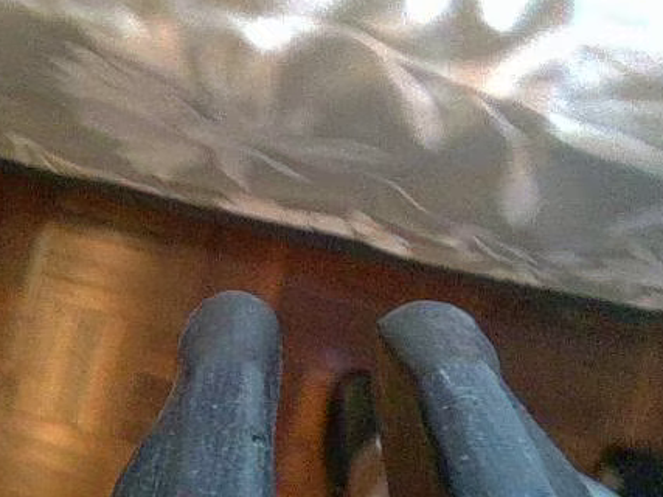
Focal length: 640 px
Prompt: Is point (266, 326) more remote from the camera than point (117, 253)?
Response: No.

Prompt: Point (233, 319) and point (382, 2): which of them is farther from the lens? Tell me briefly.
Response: Point (382, 2).

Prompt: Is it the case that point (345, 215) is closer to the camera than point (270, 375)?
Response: No.

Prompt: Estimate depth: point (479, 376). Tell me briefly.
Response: That's 7.4 cm.

